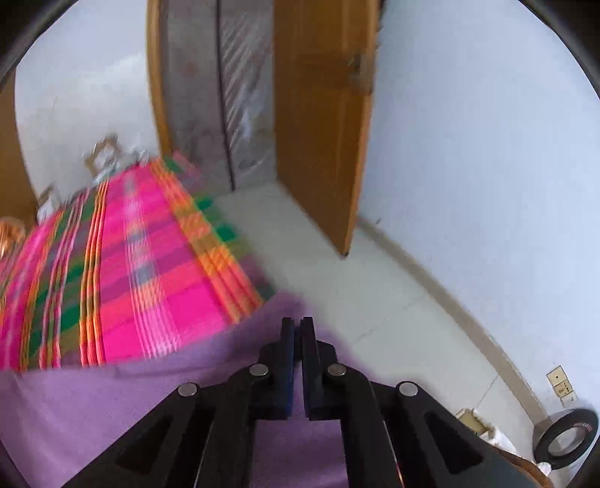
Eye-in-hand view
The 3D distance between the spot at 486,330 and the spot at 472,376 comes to 21.4 cm.
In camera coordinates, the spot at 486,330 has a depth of 74.4 cm.
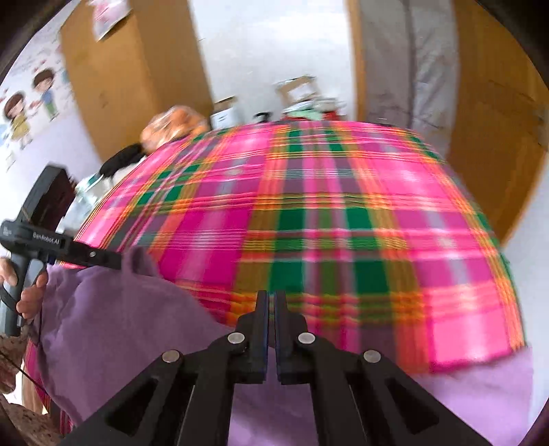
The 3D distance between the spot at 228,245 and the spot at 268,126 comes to 37.9 cm.
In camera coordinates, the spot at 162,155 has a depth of 47.5 cm.
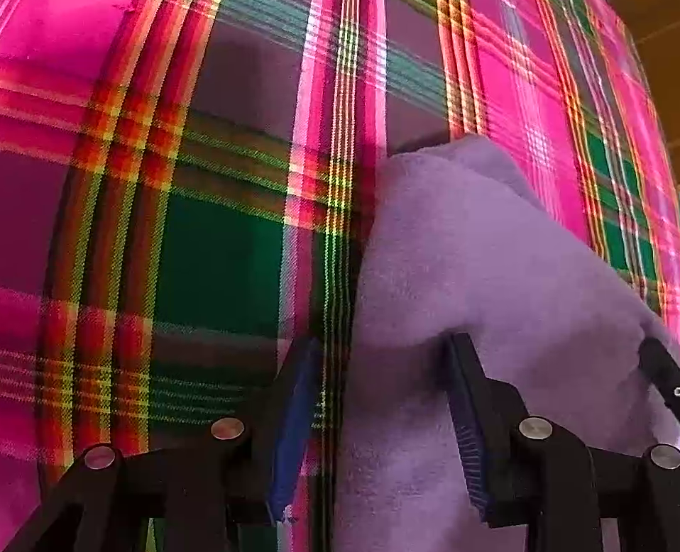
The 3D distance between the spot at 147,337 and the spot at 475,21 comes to 23.9 cm.
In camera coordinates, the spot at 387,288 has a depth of 12.2 cm.
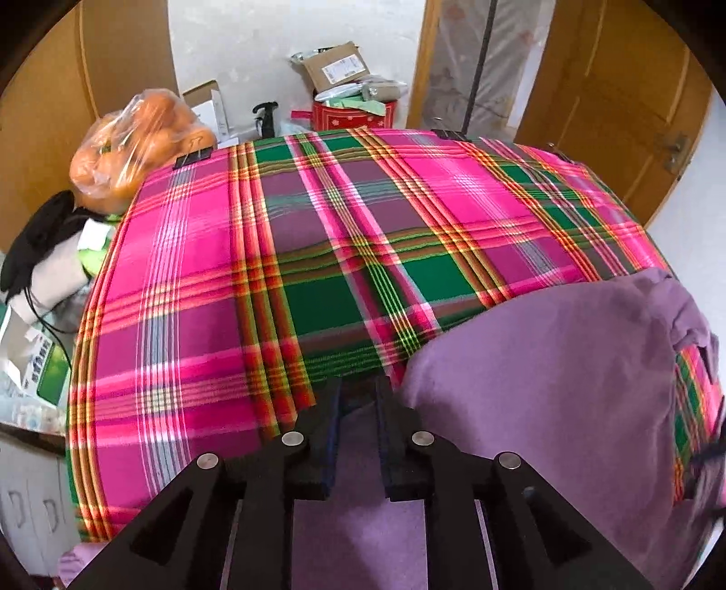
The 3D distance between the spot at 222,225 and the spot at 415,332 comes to 16.3 cm.
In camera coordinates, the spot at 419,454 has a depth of 7.3 cm.
